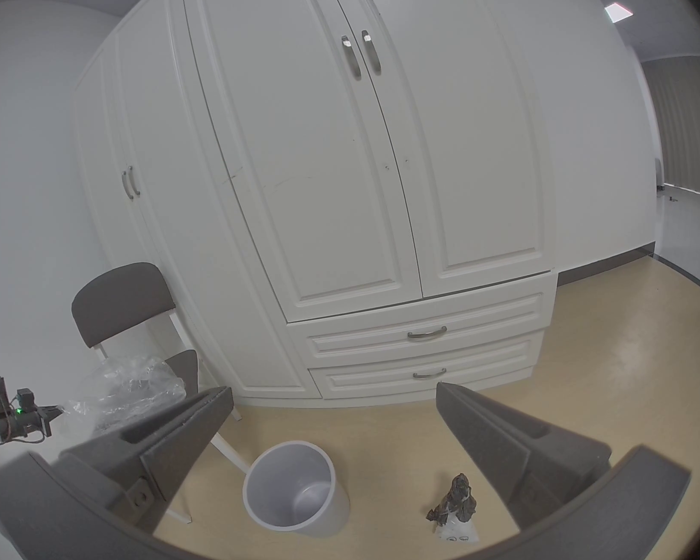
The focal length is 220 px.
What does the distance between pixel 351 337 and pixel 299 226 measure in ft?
1.118

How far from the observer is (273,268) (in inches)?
22.89

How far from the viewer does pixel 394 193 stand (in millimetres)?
477

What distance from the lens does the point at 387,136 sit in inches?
16.82

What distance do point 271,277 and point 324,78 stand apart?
1.686 ft

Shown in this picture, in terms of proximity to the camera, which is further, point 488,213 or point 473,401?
point 488,213

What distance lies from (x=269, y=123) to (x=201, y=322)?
0.692 m

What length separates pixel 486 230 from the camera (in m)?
0.487

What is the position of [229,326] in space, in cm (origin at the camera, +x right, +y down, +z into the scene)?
(-41.5, 16.3, 69.0)

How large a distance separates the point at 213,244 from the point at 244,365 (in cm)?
48.1

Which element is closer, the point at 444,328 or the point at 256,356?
the point at 444,328

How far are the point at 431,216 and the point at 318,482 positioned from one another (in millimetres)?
811

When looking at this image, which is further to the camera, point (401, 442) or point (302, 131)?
point (401, 442)

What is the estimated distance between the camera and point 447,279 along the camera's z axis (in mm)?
548

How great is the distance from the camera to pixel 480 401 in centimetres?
7.0

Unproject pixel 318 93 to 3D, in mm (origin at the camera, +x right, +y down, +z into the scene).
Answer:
(-60, -411, 394)

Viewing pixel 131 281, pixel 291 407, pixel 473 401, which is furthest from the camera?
pixel 291 407

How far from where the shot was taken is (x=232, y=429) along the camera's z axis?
786mm

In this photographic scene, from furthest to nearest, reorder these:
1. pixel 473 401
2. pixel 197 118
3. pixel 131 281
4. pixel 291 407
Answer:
pixel 291 407
pixel 131 281
pixel 197 118
pixel 473 401

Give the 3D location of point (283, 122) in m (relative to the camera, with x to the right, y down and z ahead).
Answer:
(-0.146, -0.361, 0.426)

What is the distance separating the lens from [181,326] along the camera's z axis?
2.144ft

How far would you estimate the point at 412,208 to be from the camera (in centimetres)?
48.7

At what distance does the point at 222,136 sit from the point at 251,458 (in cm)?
106.4
